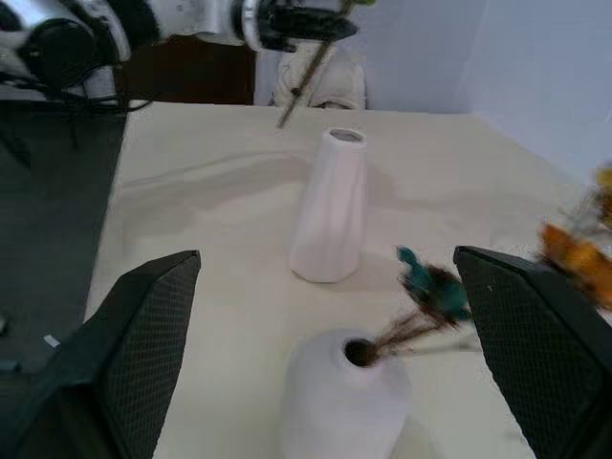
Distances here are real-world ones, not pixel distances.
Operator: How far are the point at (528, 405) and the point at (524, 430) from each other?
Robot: Somewhere around 5 millimetres.
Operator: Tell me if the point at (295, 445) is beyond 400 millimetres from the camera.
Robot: No.
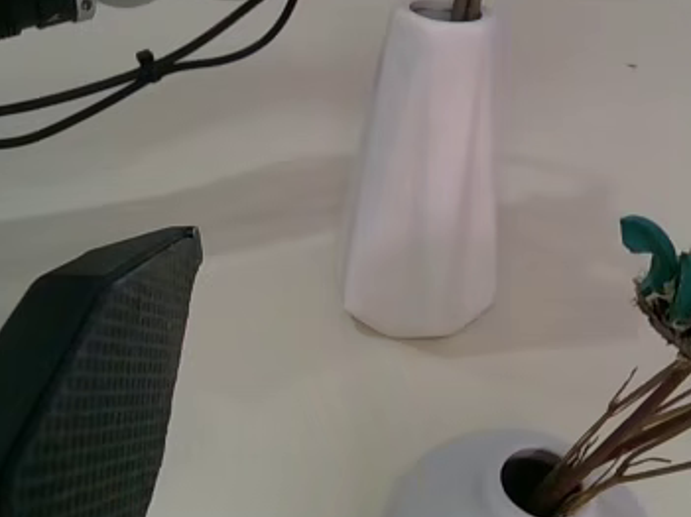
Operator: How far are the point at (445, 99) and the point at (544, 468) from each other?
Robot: Somewhere around 158 millimetres.
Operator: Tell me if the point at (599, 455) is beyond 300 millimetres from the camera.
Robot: No.
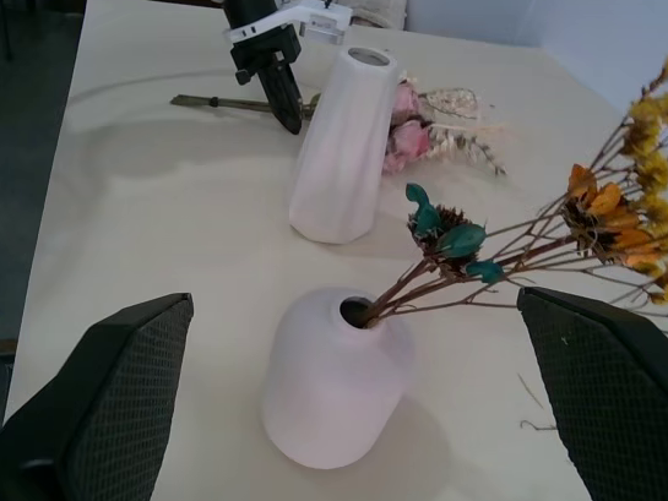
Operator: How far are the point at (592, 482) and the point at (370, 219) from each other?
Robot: Somewhere around 340 millimetres.
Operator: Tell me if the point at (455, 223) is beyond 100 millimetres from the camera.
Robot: Yes.
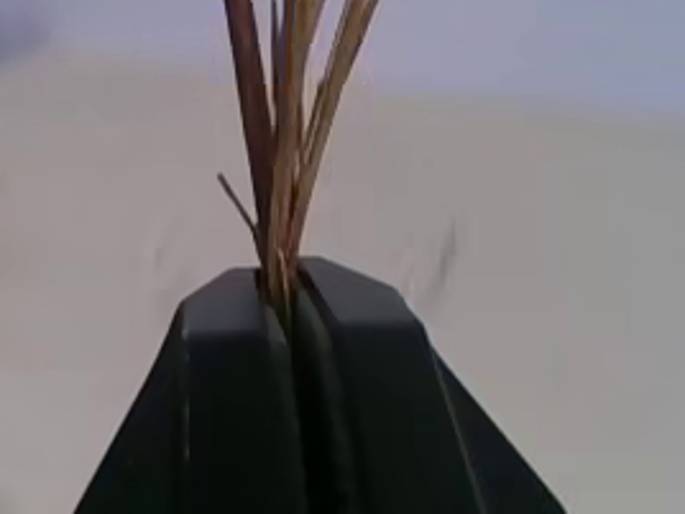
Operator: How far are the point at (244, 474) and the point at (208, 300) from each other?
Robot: Somewhere around 22 millimetres.
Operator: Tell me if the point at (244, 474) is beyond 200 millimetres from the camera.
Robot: No.
